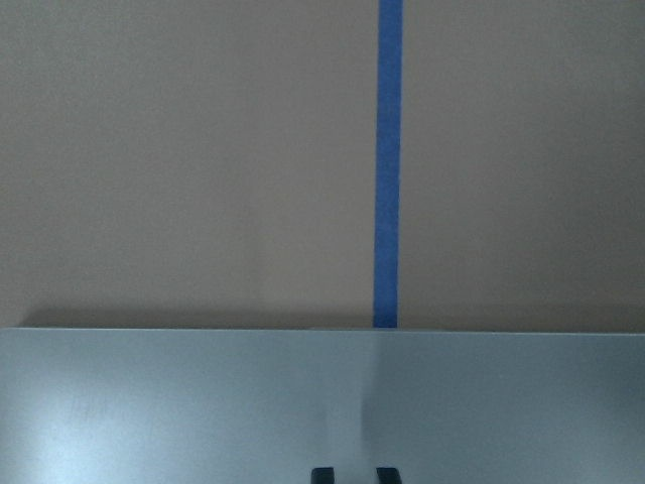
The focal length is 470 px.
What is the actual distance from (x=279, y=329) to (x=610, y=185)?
5.79 inches

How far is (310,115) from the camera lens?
0.193 meters

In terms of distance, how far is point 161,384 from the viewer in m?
0.184

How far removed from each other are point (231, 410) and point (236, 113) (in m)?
0.119

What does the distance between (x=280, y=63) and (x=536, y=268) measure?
0.135m

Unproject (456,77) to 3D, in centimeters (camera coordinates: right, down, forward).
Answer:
(5.5, -6.9, 19.3)

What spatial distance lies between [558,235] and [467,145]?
5.3cm

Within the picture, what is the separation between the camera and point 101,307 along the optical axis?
192 millimetres

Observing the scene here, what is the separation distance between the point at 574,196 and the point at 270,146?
12.6 centimetres

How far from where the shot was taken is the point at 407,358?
0.184 meters

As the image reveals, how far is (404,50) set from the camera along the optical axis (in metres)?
0.193

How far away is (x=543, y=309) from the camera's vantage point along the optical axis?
192mm

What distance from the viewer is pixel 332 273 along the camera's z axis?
19.2 cm

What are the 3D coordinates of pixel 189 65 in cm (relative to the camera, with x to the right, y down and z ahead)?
(-5.5, -7.4, 19.3)

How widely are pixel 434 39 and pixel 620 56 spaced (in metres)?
0.077

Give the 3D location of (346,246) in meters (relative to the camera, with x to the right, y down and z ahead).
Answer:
(0.010, 0.001, 0.192)

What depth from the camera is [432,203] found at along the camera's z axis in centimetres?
19.2

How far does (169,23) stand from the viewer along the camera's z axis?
0.193 m
